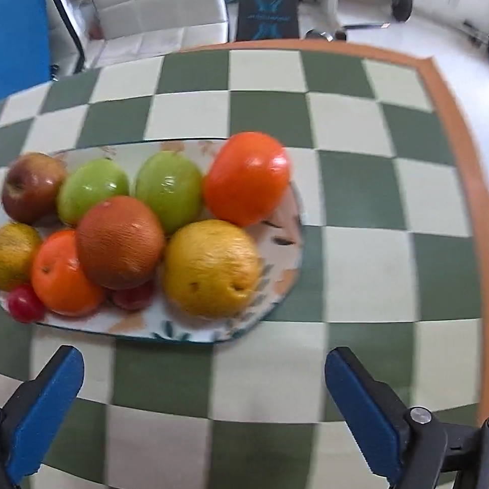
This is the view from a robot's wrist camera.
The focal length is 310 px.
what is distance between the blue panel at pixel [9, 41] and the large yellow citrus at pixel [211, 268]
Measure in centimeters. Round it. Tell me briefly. Just about 97 cm.
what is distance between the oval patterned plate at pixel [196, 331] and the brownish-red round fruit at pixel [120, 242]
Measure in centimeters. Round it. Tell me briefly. Just about 8 cm.
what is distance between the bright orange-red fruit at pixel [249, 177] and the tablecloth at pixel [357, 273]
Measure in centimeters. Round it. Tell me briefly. Just about 12 cm.
